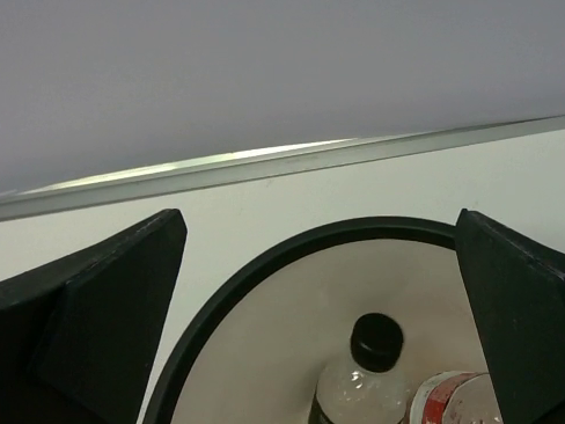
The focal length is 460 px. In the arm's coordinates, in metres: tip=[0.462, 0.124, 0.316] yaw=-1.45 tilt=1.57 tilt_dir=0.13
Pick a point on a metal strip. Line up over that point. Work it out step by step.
Metal strip: at (362, 151)
Where the gripper would land: (407, 421)
Offset right in the image ~ -0.021 m
Offset up in the image ~ 0.307 m
Image right, in the arm's axes = (cos(yaw), sin(yaw)) = (cos(-1.45), sin(-1.45)) = (0.121, -0.993)
Image up, in the arm's axes = (-sin(yaw), cos(yaw)) = (0.993, 0.121)
Move = offset right * image right + offset up * image up = -0.021 * (0.121, -0.993) + 0.307 * (0.993, 0.121) = (0.302, 0.058) m
New position = tip + move = (0.462, 0.124) + (0.302, 0.058) = (0.764, 0.182) m
Length of the move = sqrt(0.302**2 + 0.058**2) = 0.308 m
Already lined up (within 0.02 m)? 0.308 >= 0.02, so no
